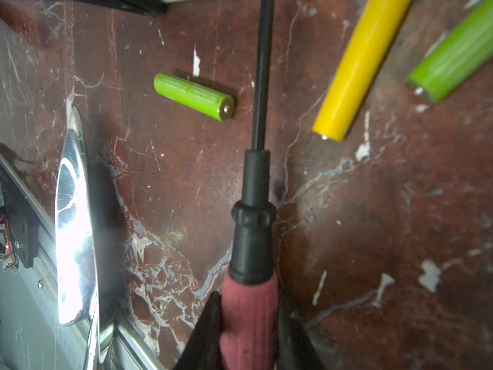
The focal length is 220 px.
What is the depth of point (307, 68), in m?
0.080
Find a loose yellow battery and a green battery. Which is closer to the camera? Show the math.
Loose yellow battery: pixel (362, 61), depth: about 6.5 cm
Green battery: pixel (193, 96), depth: about 9.6 cm
Comparison: 6.5 < 9.6
Closer: loose yellow battery
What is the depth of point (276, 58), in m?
0.085
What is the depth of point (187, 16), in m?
0.105
